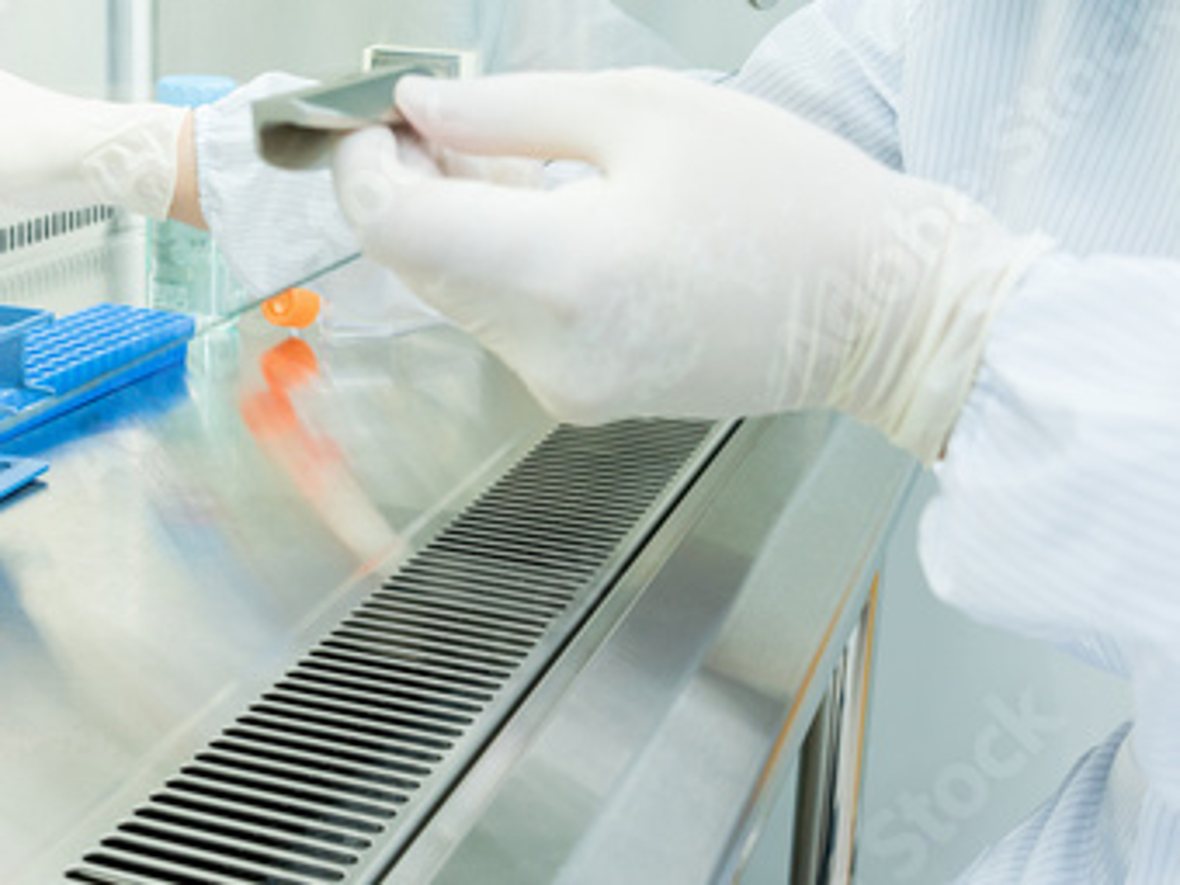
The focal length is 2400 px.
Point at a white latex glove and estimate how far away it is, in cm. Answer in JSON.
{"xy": [685, 251], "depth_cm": 65.9}
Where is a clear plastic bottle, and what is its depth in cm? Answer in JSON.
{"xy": [185, 244], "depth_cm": 115.5}
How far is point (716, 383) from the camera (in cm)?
67.7
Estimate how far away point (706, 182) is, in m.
0.67
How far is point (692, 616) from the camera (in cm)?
82.1
